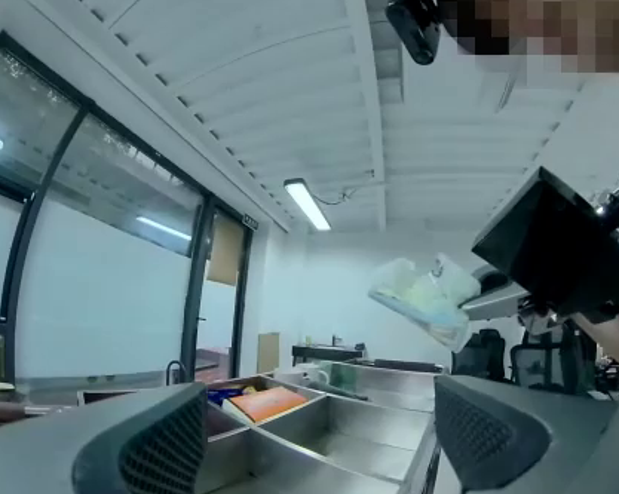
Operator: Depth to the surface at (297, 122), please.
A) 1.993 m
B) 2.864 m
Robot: A
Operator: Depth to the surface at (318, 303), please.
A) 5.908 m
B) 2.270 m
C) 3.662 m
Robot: C
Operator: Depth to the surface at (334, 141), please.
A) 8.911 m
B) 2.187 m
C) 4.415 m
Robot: B
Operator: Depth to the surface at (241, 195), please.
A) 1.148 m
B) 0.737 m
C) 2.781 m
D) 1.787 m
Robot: C
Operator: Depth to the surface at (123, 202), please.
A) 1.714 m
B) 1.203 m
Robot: A
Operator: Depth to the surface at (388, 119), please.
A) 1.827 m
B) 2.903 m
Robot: A
